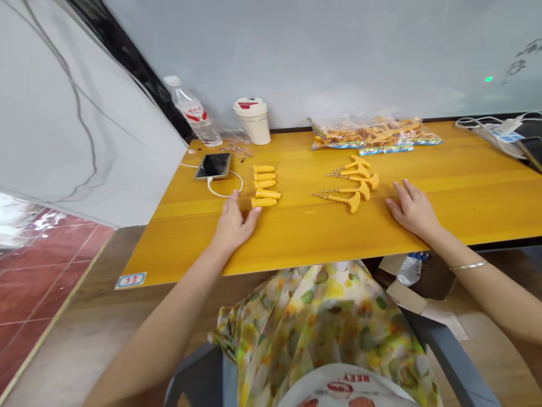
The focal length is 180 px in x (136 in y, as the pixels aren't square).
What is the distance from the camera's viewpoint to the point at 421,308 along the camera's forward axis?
0.604 meters

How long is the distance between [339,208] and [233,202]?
226mm

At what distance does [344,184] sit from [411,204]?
0.164 m

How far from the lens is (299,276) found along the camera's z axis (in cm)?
45.1

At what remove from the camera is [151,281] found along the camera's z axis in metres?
0.389

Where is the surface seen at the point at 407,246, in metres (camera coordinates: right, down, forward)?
(0.273, 0.116, 0.308)

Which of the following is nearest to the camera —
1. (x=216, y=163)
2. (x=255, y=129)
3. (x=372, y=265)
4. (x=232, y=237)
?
(x=232, y=237)

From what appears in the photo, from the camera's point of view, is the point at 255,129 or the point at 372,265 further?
the point at 372,265

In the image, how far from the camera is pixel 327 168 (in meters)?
0.477

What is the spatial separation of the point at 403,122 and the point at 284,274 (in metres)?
0.770

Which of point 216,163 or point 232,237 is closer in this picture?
point 232,237

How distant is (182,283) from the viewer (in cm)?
31.2

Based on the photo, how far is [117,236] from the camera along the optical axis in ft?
4.565

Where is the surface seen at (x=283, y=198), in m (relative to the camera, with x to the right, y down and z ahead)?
(0.033, -0.017, 0.435)

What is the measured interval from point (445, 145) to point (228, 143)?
706mm

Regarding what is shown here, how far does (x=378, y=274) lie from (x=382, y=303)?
0.562m

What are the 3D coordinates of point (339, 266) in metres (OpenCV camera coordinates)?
(0.171, 0.207, 0.420)

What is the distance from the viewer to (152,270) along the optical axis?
40.7cm

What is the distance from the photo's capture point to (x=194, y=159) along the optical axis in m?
0.597

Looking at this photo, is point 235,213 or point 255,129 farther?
point 255,129

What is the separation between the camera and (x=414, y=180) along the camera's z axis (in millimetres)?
389

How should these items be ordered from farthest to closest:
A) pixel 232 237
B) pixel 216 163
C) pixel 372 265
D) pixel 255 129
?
pixel 372 265
pixel 216 163
pixel 255 129
pixel 232 237

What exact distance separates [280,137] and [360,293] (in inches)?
25.94
